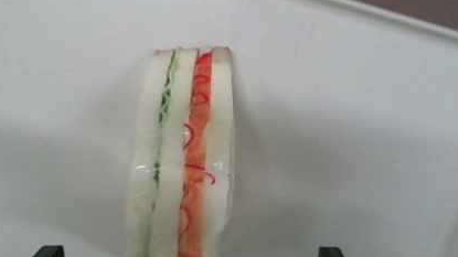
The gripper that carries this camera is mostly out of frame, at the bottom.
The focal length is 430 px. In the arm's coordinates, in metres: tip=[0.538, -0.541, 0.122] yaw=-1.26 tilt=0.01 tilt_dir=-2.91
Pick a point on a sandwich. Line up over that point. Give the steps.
Sandwich: at (181, 177)
Going straight down, the gripper lands at: (201, 208)
Error right in the image ≈ -0.010 m
Error up in the image ≈ 0.014 m
Image right, in the arm's axes = (cos(yaw), sin(yaw)) = (cos(-1.26), sin(-1.26)) = (0.306, -0.952)
Image up, in the arm's axes = (-sin(yaw), cos(yaw)) = (0.952, 0.306)
Move = error right * image right + error up * image up = -0.010 * (0.306, -0.952) + 0.014 * (0.952, 0.306) = (0.010, 0.014) m
New position = tip + move = (0.538, -0.541) + (0.010, 0.014) = (0.548, -0.527) m
Distance to move = sqrt(0.010^2 + 0.014^2) = 0.017 m
Lined up before moving (within 0.02 m)? 0.017 < 0.02, so yes
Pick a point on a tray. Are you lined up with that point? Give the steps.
Tray: at (366, 132)
Going straight down, the gripper lands at: (201, 208)
Error right in the image ≈ 0.102 m
Error up in the image ≈ 0.020 m
Image right, in the arm's axes = (cos(yaw), sin(yaw)) = (cos(-1.26), sin(-1.26)) = (0.306, -0.952)
Image up, in the arm's axes = (-sin(yaw), cos(yaw)) = (0.952, 0.306)
Move = error right * image right + error up * image up = 0.102 * (0.306, -0.952) + 0.020 * (0.952, 0.306) = (0.050, -0.091) m
New position = tip + move = (0.538, -0.541) + (0.050, -0.091) = (0.588, -0.632) m
Distance to move = sqrt(0.050^2 + (-0.091)^2) = 0.104 m
Lined up (within 0.02 m)? 0.104 >= 0.02, so no
